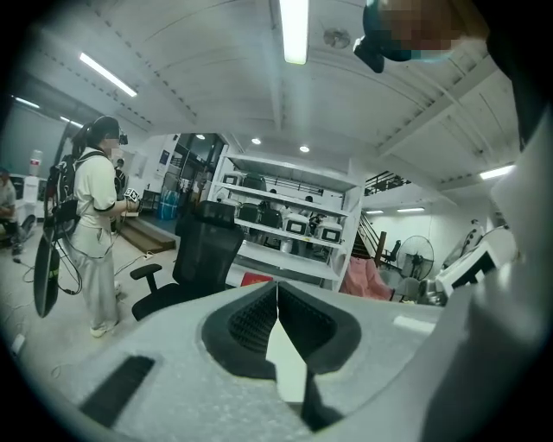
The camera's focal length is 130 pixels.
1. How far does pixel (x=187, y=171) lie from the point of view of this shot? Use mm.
4826 millimetres.
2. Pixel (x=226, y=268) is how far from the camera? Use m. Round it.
0.87 metres.
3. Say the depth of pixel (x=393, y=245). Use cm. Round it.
417 centimetres.
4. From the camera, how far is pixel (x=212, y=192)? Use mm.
1644 millimetres.
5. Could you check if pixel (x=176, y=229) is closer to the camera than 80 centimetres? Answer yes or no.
No.
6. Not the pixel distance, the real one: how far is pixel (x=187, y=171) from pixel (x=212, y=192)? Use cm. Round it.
466 centimetres.
